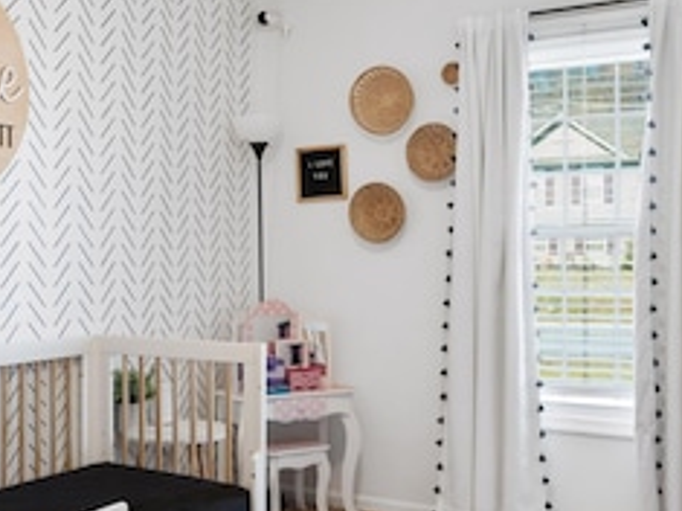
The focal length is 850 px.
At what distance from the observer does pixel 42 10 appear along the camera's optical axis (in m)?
2.91

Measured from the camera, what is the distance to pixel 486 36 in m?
3.54

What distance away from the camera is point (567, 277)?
11.8ft

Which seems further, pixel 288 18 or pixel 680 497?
pixel 288 18

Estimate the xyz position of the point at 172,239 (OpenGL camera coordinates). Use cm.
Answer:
(-72, 7, -356)

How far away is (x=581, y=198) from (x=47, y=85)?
215cm

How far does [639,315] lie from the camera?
10.8 ft

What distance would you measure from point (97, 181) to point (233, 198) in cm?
89

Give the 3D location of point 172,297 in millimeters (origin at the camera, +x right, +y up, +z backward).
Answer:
(-714, -176, -3548)

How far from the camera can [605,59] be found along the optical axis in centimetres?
350

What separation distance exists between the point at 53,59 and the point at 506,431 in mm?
2253

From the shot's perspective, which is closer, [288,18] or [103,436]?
[103,436]

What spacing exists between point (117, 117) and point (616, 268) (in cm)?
209

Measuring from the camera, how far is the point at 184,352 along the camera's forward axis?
2891 mm

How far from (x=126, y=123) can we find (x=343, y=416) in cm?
154

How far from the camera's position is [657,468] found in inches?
128

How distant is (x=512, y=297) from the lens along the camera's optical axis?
3.47 meters

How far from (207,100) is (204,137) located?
173 mm

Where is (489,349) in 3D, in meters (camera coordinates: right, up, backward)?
(0.60, -0.39, -3.50)

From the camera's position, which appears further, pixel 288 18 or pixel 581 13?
pixel 288 18

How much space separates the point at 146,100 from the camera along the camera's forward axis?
3.41m
